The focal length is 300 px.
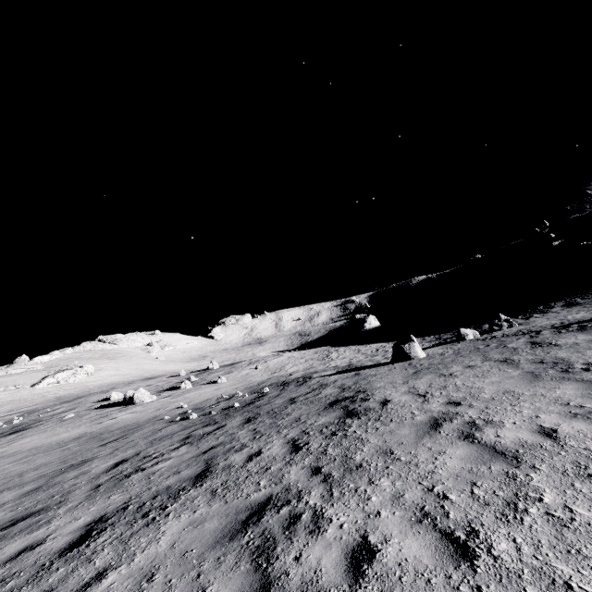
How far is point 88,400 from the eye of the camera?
3269 centimetres

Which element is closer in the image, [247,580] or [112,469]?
[247,580]

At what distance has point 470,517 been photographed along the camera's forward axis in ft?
11.7

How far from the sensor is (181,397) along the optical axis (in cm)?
2306

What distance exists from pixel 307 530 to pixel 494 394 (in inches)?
239

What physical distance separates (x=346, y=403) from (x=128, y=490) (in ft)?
20.5

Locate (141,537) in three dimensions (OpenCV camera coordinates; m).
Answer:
(-2.42, 3.81, 4.66)

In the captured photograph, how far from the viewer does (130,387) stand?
38.4 metres

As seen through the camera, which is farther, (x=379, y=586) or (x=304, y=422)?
(x=304, y=422)

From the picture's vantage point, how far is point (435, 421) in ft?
21.7

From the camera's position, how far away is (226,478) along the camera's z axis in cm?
610

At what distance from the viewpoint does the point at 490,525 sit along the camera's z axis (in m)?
3.38

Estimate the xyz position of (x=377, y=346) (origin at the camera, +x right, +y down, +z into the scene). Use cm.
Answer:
(949, 584, 3431)

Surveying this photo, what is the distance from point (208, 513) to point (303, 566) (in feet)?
7.36

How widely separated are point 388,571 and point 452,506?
130 centimetres

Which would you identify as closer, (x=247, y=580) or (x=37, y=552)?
(x=247, y=580)

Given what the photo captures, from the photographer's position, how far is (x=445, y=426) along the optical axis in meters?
6.23

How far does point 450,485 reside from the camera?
425 cm

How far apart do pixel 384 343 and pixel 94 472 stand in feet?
103

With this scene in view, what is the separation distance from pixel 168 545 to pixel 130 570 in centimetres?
50

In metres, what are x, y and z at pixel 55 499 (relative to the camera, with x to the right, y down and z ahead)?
(-5.84, 4.94, 7.17)

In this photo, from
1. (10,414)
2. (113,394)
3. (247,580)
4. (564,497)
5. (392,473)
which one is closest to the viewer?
(247,580)

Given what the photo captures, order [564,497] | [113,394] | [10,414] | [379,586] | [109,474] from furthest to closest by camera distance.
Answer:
[10,414] → [113,394] → [109,474] → [564,497] → [379,586]
